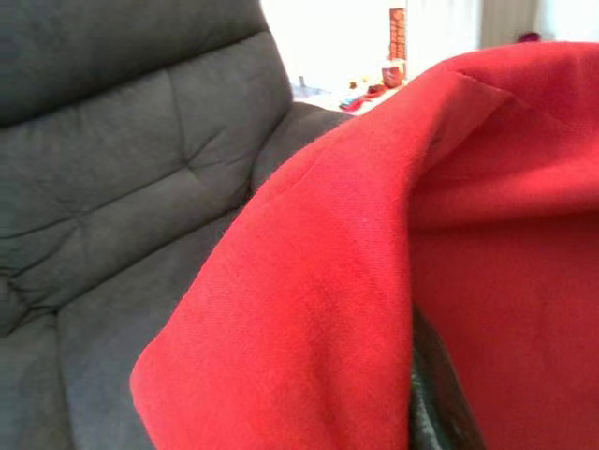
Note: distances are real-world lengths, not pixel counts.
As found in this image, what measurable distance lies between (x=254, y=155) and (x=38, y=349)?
0.550 meters

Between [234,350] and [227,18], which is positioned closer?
[234,350]

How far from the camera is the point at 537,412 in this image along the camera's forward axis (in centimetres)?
9.6

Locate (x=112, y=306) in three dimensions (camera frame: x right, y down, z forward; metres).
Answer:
(-0.334, 0.146, 0.675)

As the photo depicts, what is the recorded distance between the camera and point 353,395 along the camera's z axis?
0.058 meters

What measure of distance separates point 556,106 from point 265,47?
89.6 centimetres

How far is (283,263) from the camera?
0.214 feet

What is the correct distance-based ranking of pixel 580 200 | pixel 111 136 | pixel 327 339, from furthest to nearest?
pixel 111 136 > pixel 580 200 > pixel 327 339

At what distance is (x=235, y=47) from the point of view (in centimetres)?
84.6

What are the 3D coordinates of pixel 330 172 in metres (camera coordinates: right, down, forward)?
(0.006, -0.010, 0.072)

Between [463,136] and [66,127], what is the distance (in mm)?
778

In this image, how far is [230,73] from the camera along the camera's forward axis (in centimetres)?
83.5

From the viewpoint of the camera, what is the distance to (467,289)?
97mm

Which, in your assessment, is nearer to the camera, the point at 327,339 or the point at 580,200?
the point at 327,339

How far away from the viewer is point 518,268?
3.90 inches

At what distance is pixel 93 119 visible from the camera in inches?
27.94

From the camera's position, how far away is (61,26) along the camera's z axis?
0.634m

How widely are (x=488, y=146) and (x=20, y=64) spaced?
770mm

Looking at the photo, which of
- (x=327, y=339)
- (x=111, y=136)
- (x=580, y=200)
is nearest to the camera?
(x=327, y=339)

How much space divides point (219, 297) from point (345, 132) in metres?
0.040

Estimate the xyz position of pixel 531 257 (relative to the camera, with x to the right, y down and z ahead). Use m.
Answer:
(0.061, 0.009, 0.100)

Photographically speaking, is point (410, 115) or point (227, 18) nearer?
point (410, 115)

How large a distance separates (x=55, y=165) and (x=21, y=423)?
1.370 feet
